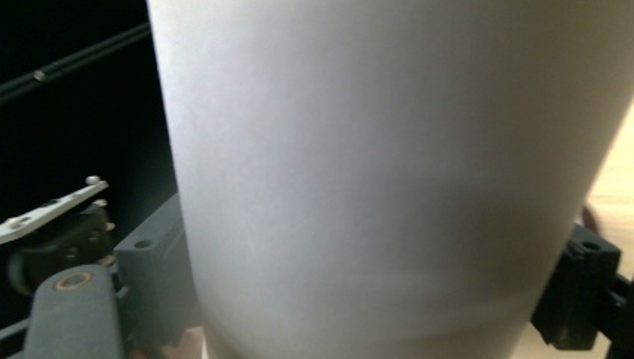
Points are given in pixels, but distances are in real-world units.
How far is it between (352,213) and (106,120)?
1307 mm

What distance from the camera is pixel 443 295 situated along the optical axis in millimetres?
53

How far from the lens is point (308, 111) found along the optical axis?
0.042 meters

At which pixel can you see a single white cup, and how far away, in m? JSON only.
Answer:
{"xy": [374, 186], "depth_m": 0.045}

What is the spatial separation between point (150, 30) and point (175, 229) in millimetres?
1402

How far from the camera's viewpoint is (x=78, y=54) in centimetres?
104.6

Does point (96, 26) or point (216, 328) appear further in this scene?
point (96, 26)

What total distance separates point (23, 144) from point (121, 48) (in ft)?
1.458

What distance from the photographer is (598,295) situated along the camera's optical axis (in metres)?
0.066

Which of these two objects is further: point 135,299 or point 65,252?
point 65,252

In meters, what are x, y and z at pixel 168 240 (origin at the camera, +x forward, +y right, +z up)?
(0.068, -0.031, -0.013)

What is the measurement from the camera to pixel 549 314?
2.82 inches

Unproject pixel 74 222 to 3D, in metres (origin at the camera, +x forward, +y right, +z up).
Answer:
(0.206, -0.155, -0.027)

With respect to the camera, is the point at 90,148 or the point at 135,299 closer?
the point at 135,299

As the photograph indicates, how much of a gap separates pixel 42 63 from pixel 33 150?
274 mm

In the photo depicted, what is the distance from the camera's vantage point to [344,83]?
4.0 cm

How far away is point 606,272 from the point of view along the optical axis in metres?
0.064

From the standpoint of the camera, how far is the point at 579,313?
0.219 ft
